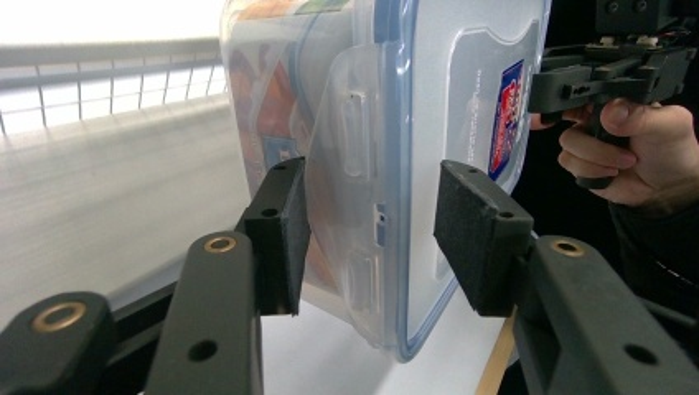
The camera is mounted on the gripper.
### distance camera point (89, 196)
That's 11 inches.

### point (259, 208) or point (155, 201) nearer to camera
Point (259, 208), it seems.

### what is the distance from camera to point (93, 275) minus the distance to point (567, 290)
by 7 inches

